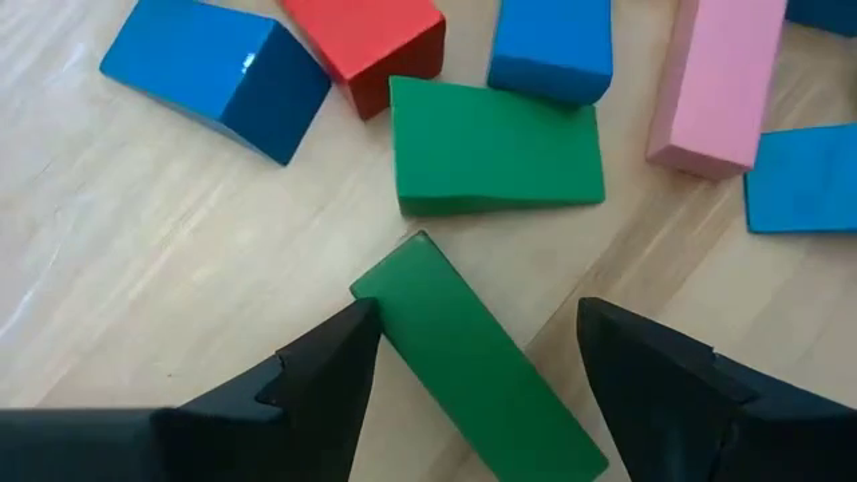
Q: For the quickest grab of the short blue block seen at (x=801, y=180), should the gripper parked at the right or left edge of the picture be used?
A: right
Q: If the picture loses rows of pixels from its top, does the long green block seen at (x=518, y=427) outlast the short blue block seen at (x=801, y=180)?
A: yes
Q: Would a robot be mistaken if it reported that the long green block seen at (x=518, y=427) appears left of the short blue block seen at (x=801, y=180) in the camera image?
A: no
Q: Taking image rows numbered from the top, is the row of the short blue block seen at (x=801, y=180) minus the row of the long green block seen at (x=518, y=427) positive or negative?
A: negative
